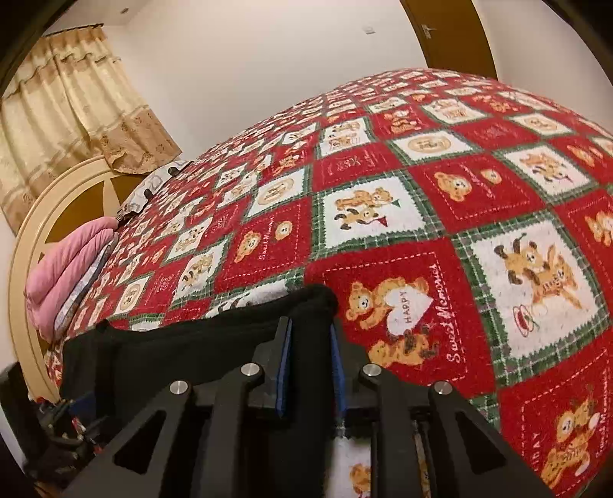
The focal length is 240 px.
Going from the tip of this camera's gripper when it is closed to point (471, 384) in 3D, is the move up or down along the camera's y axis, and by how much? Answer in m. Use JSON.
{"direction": "down", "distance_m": 0.019}

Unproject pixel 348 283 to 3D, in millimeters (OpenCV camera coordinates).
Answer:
(24, 12, 141)

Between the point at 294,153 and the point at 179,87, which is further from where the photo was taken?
the point at 179,87

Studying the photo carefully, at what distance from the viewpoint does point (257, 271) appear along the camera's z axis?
0.610 ft

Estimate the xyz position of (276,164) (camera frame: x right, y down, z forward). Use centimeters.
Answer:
(-5.7, -17.0, 38.0)

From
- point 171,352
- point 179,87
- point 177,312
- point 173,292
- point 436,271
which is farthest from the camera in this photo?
point 179,87

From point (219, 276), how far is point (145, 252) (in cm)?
32.5

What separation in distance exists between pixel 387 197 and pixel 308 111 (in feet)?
2.392

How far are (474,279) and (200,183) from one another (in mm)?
670

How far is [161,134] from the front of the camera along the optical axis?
58.02 inches

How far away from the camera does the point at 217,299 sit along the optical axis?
189mm

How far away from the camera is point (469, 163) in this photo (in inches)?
6.69

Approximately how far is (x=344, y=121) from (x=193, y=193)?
41.2 centimetres

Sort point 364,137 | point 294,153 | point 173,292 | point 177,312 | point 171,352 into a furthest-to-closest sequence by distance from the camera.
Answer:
point 294,153
point 364,137
point 173,292
point 177,312
point 171,352

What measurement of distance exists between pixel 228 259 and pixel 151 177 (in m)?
1.300

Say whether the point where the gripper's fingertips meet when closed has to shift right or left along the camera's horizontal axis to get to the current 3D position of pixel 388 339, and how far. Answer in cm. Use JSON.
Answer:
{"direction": "right", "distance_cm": 3.9}

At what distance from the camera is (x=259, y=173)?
400mm

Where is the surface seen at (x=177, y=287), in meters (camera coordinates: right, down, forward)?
(-0.157, 0.028, 0.249)

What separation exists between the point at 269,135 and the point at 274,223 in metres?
0.587

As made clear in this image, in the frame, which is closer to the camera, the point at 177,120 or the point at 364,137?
the point at 364,137

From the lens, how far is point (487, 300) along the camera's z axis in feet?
0.318

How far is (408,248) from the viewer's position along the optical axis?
0.139 meters

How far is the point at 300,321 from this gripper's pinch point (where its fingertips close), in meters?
0.010

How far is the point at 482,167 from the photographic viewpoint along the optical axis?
6.22 inches

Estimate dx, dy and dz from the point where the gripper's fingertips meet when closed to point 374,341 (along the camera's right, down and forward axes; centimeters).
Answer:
(3.2, 0.4, -1.6)

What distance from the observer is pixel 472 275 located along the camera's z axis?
0.109m
